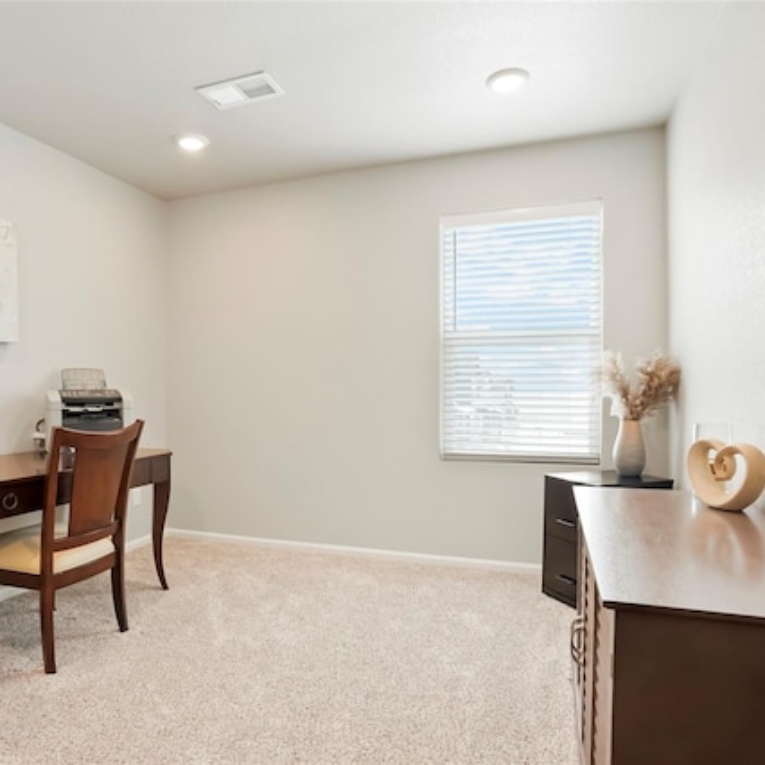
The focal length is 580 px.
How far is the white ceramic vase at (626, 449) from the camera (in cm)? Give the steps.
Opposite edges: (629, 419), (629, 478)
Real span ~ 28.1 cm
Span in pixels = 478 - 419 = 59 px
Depth = focal length * real span / span in pixels = 580 * 28.1 / 59 = 276.2 cm
